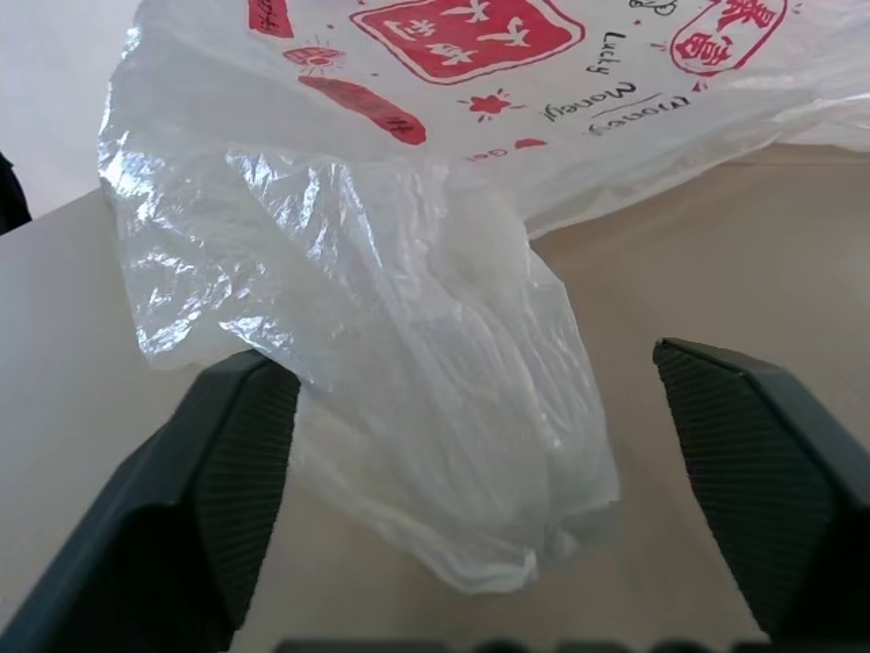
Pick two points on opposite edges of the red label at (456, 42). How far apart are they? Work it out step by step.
Actual size ≈ 8.5 cm
Edge pixels: (379, 42), (579, 42)
Apparent size = 579 − 379 = 200 px
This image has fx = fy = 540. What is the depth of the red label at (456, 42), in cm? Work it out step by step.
Distance from the camera = focal length × actual size ÷ apparent size = 540 × 8.5 ÷ 200 = 22.9 cm
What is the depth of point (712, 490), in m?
0.085
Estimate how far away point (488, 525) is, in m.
0.092
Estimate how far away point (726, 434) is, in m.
0.081
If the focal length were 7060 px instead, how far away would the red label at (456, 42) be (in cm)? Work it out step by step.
Distance from the camera = focal length × actual size ÷ apparent size = 7060 × 8.5 ÷ 200 = 300.1 cm
